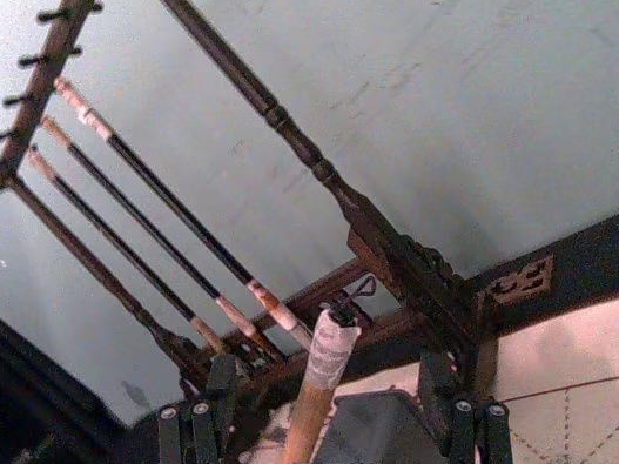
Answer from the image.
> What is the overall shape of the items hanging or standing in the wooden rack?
They are long, thin and straight, like rods.
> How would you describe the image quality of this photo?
The photo is grainy and a little soft, with muted colours.
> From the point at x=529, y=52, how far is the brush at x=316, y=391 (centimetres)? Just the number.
24.9
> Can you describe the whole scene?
A dark wooden rack with turned posts and a row of pegs stands against a pale wall, holding several long, dark-shafted items. In the foreground, a wooden stick with a pale wrapped end and a dark loop points up between the gripper's fingers. The view is tilted, with a light floor at the lower right.
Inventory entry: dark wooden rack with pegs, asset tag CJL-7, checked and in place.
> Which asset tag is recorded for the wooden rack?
Asset tag CJL-7
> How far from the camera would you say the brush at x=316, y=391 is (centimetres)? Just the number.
17.1
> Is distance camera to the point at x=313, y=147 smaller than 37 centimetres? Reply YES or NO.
YES.
